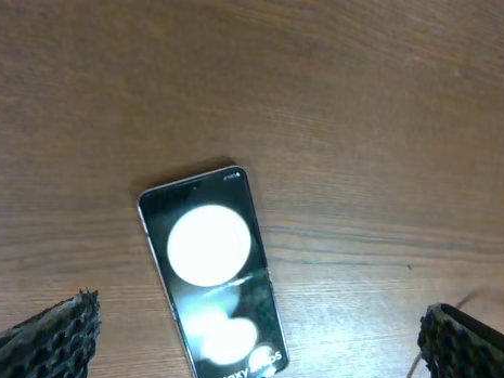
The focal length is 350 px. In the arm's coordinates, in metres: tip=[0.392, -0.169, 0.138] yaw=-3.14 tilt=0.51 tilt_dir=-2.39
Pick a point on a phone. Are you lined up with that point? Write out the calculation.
Phone: pixel (195, 210)
Where the gripper would land: (181, 222)
Error right in the image ≈ 0.009 m
Error up in the image ≈ 0.007 m
Image right, in the arm's axes = (cos(yaw), sin(yaw)) = (cos(-3.14), sin(-3.14)) = (-1.000, -0.002)
Image up, in the arm's axes = (-sin(yaw), cos(yaw)) = (0.002, -1.000)
Move = error right × image right + error up × image up = 0.009 × (-1.000, -0.002) + 0.007 × (0.002, -1.000) = (-0.009, -0.007) m
Target = tip + move = (0.392, -0.169) + (-0.009, -0.007) = (0.383, -0.176) m
Distance to move = √((-0.009)² + (-0.007)²) = 0.011 m
Lined up (within 0.02 m)? 0.011 < 0.02, so yes
